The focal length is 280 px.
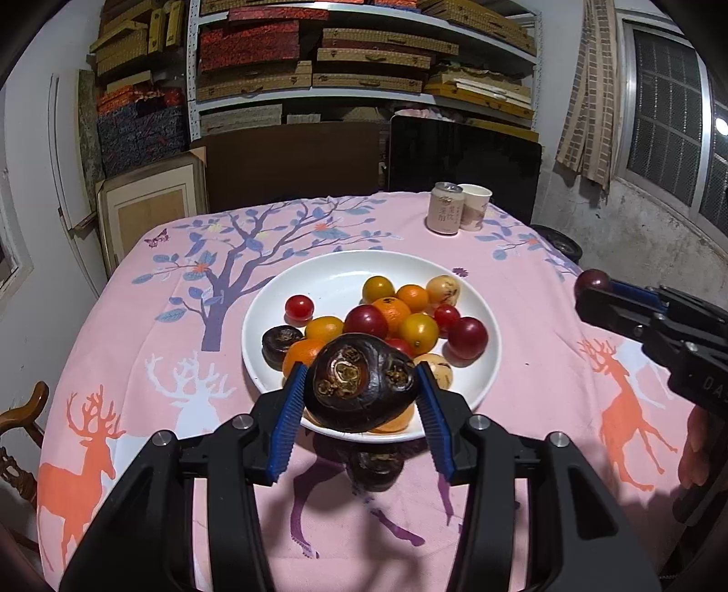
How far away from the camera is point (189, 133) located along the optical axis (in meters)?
0.976

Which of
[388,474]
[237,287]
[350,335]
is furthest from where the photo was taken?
[237,287]

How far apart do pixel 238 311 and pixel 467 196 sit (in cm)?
44.3

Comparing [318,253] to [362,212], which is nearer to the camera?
[318,253]

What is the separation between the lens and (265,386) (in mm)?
210

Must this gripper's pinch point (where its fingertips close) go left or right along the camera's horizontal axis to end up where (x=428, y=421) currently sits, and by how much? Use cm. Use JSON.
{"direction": "right", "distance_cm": 2.5}

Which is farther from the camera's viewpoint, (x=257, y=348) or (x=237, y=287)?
(x=237, y=287)

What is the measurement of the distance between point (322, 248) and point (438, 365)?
0.951 feet

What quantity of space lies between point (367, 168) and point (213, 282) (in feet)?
3.643

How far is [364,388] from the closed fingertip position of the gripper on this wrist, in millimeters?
27

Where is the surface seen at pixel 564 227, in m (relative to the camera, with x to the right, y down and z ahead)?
(1.255, -0.448, 1.335)

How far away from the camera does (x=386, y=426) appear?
186 millimetres

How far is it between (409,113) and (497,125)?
52.2 centimetres

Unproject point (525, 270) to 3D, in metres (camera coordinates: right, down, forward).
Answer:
(0.282, -0.050, 0.416)

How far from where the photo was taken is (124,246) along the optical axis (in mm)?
1012

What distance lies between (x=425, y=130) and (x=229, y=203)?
0.980 metres

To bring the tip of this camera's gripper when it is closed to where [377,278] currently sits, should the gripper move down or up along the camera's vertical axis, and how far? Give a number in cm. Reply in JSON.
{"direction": "up", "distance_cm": 5.9}

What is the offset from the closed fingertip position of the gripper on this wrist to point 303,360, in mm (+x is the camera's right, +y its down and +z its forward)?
(-43, 12, 79)

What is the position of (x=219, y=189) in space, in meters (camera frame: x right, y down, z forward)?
(-0.648, -0.512, 1.105)

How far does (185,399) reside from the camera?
0.215 m

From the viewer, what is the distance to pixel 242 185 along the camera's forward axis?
3.714 ft

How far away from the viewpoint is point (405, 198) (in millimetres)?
635

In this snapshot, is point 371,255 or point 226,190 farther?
point 226,190

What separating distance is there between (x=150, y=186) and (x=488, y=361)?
4.689 ft

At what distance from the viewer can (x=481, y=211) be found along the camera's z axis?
501 millimetres

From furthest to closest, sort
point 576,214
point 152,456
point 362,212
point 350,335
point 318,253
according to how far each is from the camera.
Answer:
point 576,214 → point 362,212 → point 318,253 → point 350,335 → point 152,456

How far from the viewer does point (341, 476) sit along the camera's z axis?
0.597 ft
